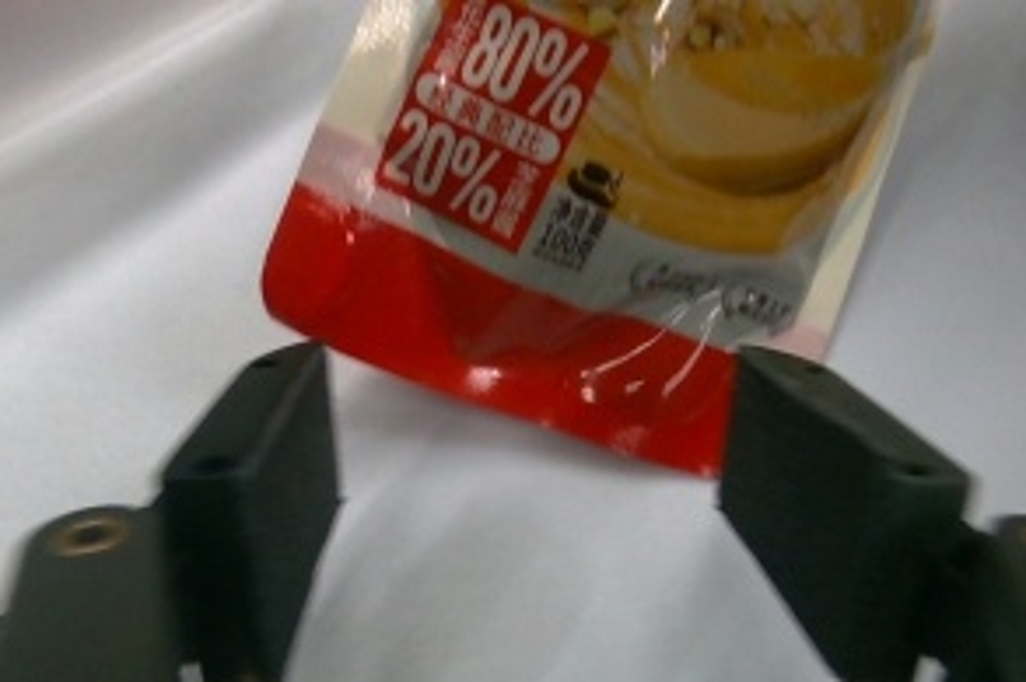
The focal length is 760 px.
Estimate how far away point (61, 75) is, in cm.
16.1
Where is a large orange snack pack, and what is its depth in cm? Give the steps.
Position in the image: (579, 208)
Edge pixels: (337, 82), (855, 254)
Apparent span = √((855 − 337)² + (254 − 82)²) = 546 px
Physical span ≈ 9.5 cm
Distance from the camera = focal length × physical span / apparent span = 760 × 9.5 / 546 = 13.2 cm
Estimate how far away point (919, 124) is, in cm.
18.1
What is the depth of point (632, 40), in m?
0.12
